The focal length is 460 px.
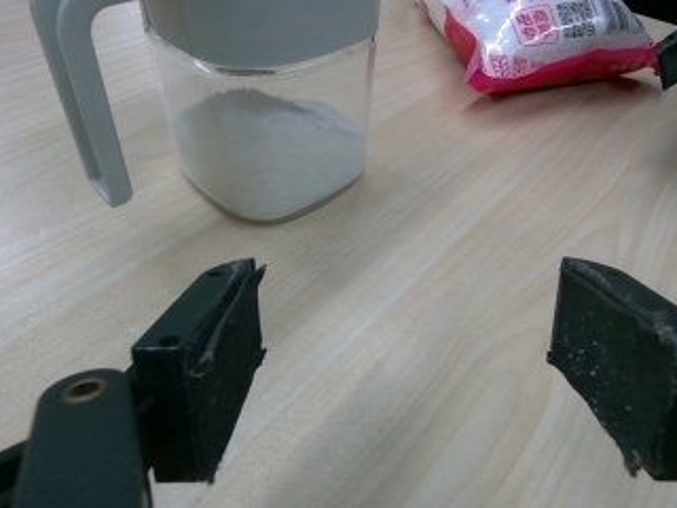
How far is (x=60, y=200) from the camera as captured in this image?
199 mm

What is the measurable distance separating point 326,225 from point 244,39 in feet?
0.263

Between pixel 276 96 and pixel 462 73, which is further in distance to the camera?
pixel 462 73

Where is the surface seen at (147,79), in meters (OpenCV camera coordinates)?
(-0.110, -0.101, 0.273)

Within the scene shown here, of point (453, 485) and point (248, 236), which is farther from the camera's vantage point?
point (248, 236)

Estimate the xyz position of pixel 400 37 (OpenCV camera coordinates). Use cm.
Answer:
(4.6, -16.0, 33.4)

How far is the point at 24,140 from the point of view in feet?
0.745

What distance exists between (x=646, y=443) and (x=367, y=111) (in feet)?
0.498

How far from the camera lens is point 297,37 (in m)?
0.137

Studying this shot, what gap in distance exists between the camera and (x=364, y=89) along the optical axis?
176 mm

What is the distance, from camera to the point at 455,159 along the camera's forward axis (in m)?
0.229

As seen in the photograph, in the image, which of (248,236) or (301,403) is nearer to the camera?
(301,403)

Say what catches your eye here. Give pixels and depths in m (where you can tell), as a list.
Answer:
- pink bag [544, 34]: 0.249 m
- clear jug [263, 109]

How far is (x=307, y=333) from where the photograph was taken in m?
0.156

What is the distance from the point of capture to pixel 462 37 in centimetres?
27.7

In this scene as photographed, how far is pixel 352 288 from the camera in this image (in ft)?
0.557

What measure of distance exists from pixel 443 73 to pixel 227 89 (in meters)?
0.191
